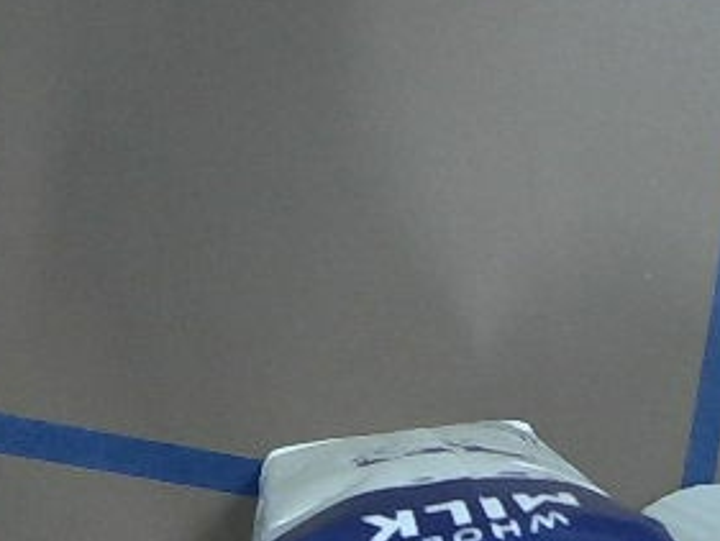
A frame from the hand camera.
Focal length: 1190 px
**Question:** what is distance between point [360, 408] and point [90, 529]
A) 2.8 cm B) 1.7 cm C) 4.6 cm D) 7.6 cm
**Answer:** D) 7.6 cm

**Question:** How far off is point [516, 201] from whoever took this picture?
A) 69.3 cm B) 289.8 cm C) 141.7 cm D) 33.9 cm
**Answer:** D) 33.9 cm

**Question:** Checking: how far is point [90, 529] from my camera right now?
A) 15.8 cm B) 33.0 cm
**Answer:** B) 33.0 cm

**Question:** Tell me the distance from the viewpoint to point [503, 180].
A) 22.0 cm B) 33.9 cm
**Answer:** B) 33.9 cm

